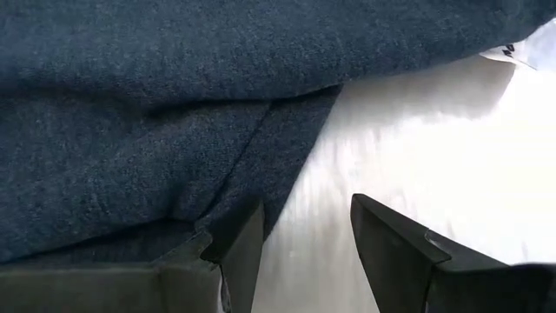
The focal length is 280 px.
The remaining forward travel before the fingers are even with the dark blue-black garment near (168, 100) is 1.9 centimeters.
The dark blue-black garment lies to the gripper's left.
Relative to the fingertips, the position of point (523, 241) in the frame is lower.
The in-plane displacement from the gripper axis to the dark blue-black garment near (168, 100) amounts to 5.6 centimeters left and 3.9 centimeters up.
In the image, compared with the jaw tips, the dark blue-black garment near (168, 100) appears higher.
